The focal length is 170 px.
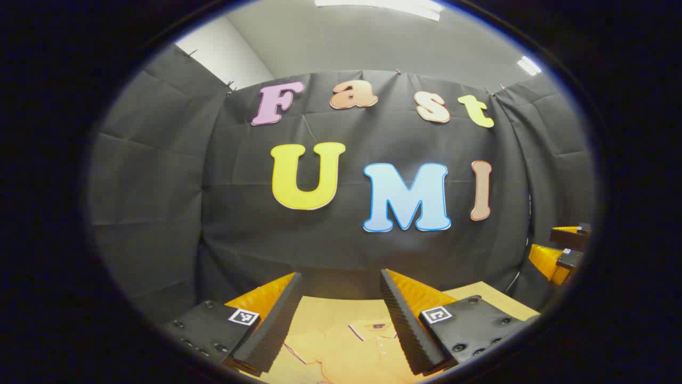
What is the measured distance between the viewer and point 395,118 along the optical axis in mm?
804

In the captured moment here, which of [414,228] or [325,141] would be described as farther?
[325,141]

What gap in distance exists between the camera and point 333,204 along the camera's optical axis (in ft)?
2.444

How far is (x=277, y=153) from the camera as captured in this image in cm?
80.9

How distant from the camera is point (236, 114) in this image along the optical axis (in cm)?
93.6

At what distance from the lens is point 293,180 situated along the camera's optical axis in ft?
2.574

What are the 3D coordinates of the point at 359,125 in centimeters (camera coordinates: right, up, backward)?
(9.8, 42.1, -82.8)

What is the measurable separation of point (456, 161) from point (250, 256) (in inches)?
46.08

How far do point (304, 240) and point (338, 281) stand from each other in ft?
0.874

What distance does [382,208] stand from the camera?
2.326 ft

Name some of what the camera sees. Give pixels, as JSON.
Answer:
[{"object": "yellow-orange collared cloth shirt", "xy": [352, 349]}, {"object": "light wooden table", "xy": [495, 298]}]

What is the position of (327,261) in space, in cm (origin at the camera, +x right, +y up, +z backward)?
(-5.9, -32.7, -70.3)

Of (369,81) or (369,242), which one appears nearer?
(369,242)

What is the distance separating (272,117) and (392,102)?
0.753 m

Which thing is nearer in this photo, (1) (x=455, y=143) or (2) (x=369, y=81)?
(1) (x=455, y=143)

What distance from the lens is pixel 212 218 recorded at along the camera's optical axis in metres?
0.777

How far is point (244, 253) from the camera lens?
2.408 ft

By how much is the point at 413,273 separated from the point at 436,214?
0.321 m
